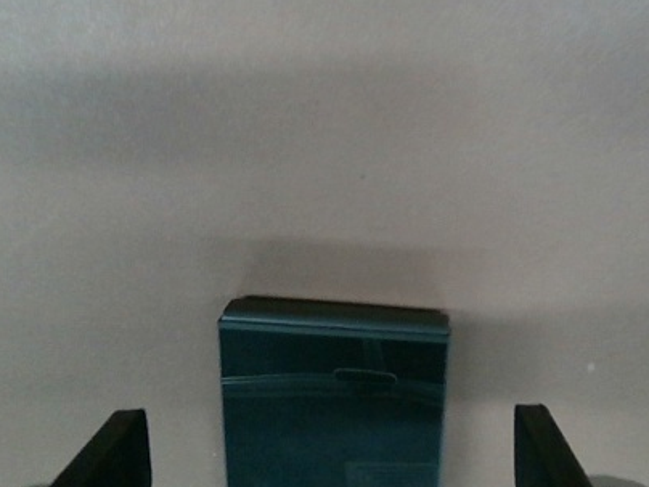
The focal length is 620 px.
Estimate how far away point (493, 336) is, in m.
0.200
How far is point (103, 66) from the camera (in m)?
0.191
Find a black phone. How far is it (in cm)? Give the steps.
Location: (336, 441)
Edges: (224, 419), (442, 433)
Apparent size = √((442 - 224)² + (433 - 419)²) = 218 px
True size ≈ 7.0 cm
Depth = focal length × true size / apparent size = 620 × 7.0 / 218 = 19.9 cm
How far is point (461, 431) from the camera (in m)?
0.211
